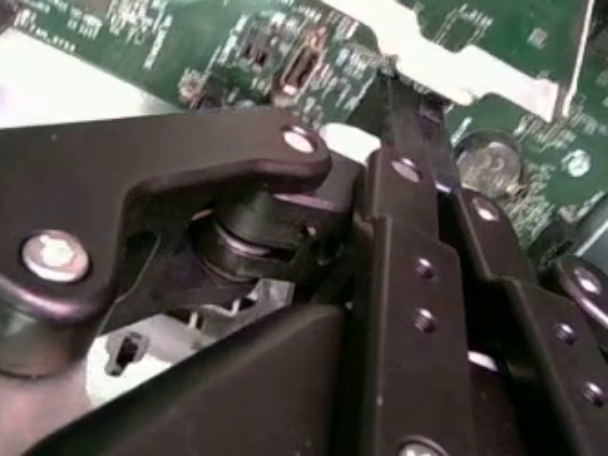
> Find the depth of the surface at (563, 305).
10.1cm.
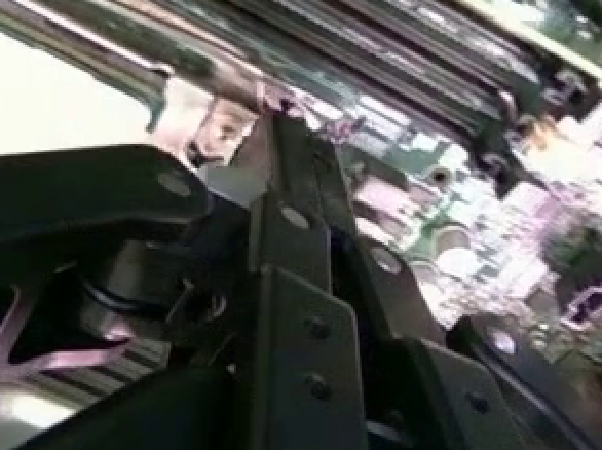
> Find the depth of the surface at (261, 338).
8.6cm.
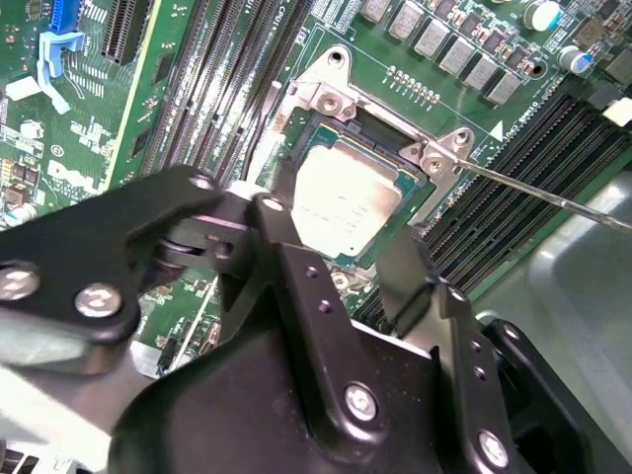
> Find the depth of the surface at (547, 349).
15.3cm.
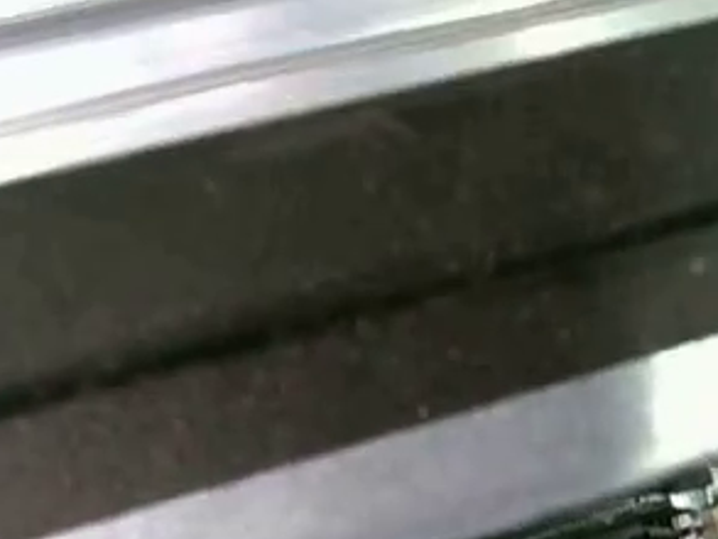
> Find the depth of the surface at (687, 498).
17.6cm.
